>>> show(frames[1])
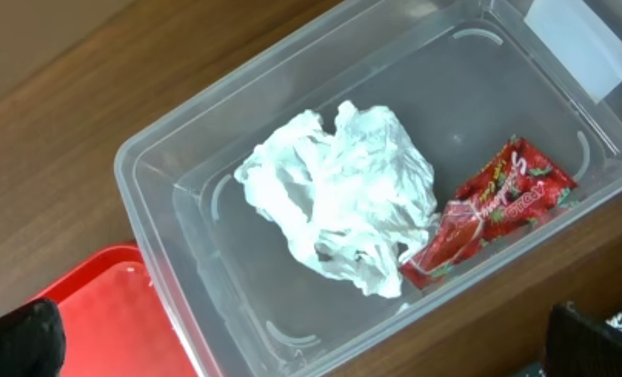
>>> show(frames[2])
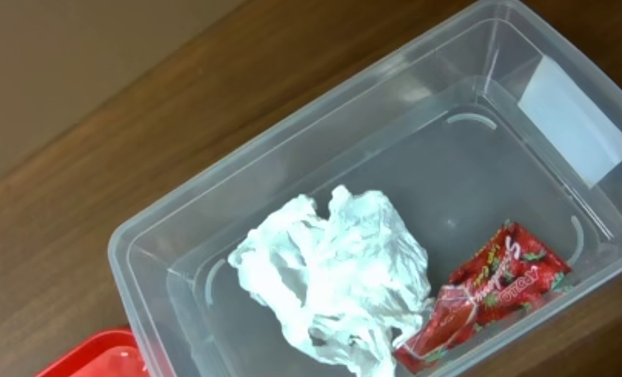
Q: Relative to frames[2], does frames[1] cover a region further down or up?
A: Down
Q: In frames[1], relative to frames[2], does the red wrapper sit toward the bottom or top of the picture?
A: Top
